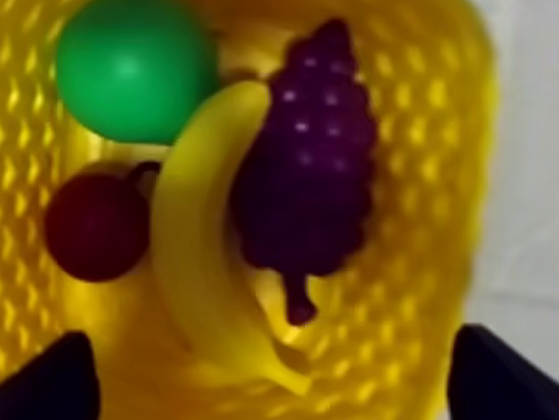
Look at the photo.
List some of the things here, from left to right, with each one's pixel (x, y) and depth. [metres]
- yellow banana: [203, 292]; 0.251 m
- purple grape bunch: [301, 199]; 0.240 m

